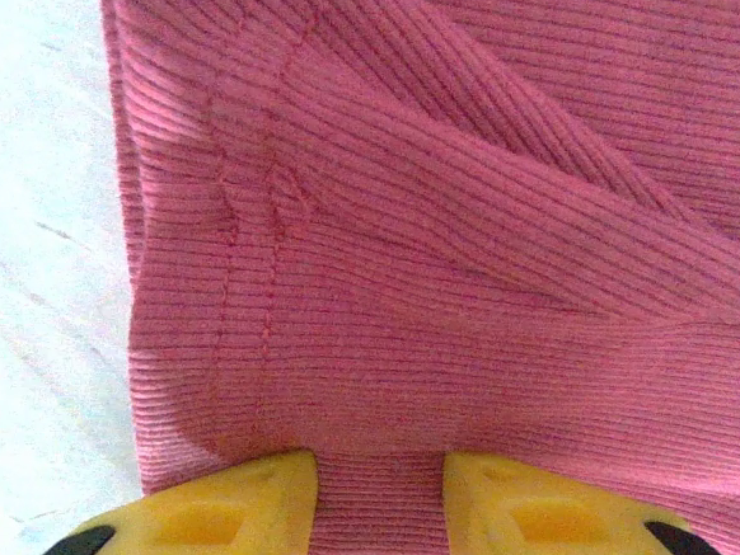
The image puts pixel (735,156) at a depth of 0.073 meters.
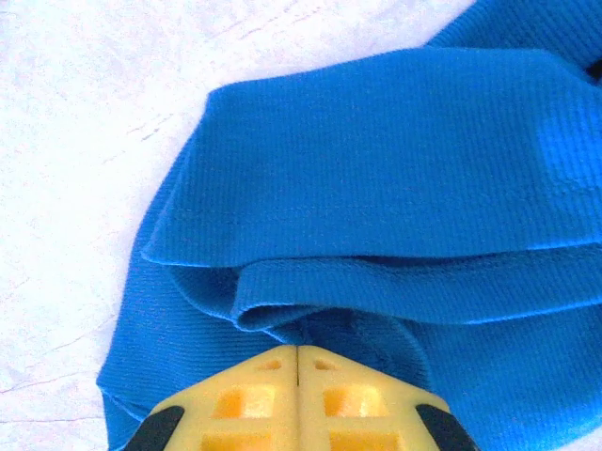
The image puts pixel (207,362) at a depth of 0.122 meters.
